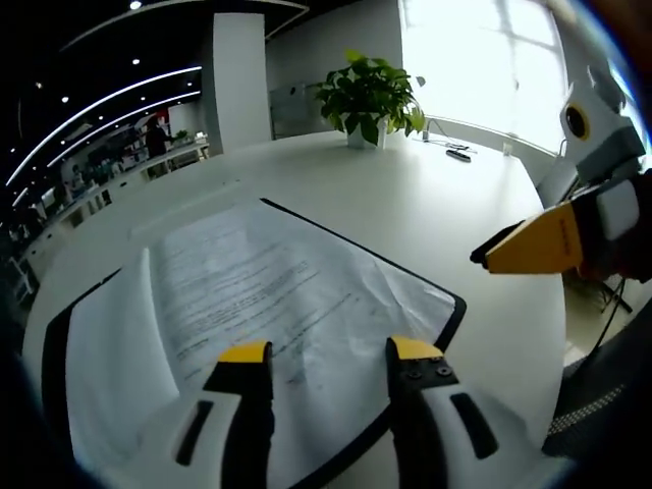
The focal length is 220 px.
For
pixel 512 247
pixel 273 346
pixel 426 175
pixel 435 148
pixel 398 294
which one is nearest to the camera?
pixel 512 247

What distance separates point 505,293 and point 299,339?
0.186 meters

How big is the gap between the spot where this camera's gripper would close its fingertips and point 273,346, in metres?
0.038

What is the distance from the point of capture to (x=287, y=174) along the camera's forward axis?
1.457 feet

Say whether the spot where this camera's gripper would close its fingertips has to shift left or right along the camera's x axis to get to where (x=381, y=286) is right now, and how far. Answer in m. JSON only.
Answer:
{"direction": "right", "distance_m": 0.035}

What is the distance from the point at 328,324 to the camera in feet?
0.431

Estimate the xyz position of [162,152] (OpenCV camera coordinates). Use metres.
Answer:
(-3.227, -1.795, 2.949)

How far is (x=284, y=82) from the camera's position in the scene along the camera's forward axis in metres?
2.723

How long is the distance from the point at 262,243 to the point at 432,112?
2.283 meters

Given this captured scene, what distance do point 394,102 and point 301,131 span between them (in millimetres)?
2808

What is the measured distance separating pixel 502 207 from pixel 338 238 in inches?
13.13

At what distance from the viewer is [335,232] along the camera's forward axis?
9.51 inches

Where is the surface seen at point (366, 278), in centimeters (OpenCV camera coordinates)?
(2.9, 2.6, 16.2)

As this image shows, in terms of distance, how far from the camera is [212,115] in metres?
2.069

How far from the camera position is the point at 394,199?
1.034 ft

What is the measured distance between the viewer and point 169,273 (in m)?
0.173

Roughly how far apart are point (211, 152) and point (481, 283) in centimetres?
324.9

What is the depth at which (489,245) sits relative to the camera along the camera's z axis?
0.100 m

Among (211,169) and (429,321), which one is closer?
(429,321)

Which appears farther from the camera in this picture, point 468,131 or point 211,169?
point 468,131

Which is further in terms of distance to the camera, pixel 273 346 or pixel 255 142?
pixel 255 142

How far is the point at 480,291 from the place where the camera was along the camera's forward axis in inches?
6.06

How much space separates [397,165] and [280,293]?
17.96 inches

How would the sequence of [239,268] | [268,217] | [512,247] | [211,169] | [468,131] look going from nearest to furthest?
1. [512,247]
2. [239,268]
3. [268,217]
4. [211,169]
5. [468,131]

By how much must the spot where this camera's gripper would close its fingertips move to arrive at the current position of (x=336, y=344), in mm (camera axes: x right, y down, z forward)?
(1, 1, 3)

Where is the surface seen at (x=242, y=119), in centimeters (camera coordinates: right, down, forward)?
(-108.8, -159.0, 224.2)

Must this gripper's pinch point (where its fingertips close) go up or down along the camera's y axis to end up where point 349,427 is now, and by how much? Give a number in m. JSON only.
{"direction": "down", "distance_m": 0.032}
